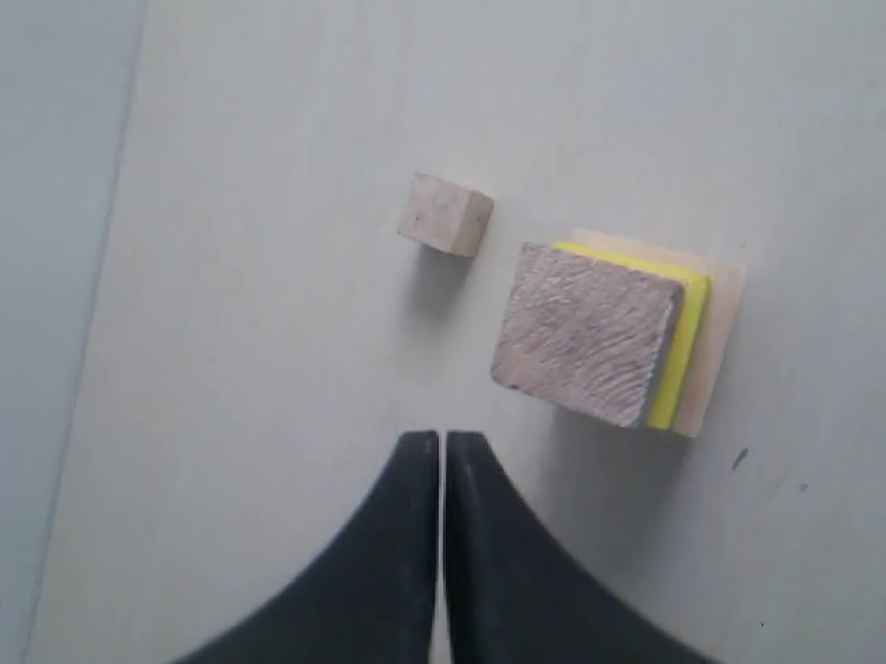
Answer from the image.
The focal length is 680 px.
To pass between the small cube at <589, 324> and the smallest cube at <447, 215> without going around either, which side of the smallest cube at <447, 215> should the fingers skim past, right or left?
right
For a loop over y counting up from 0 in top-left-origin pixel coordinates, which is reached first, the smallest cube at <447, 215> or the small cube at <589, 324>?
the smallest cube
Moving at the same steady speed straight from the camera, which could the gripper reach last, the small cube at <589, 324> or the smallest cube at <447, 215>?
the smallest cube
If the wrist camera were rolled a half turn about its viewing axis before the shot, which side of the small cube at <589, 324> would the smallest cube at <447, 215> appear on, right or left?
right
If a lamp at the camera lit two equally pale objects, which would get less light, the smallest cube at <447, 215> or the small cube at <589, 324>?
the smallest cube
